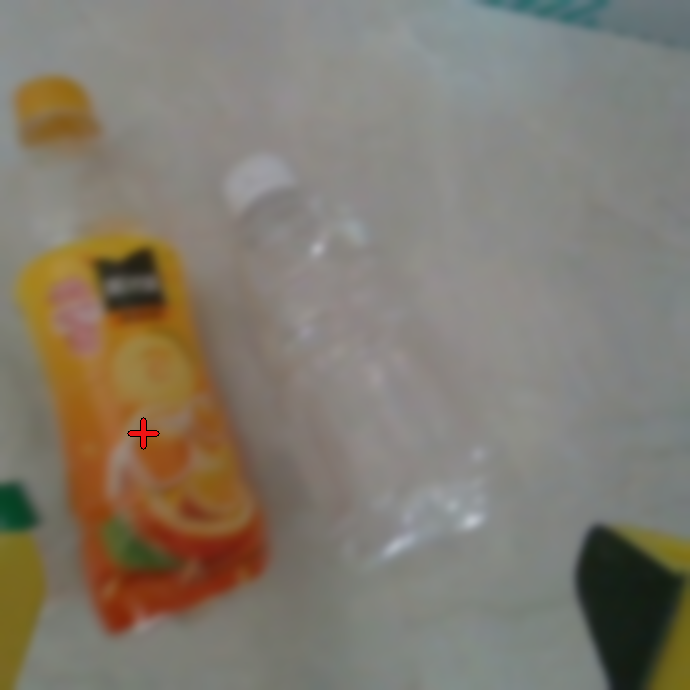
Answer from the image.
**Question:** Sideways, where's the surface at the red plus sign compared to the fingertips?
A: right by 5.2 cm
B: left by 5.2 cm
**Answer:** B

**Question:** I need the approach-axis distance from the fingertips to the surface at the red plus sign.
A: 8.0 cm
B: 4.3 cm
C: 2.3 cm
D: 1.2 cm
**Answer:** A

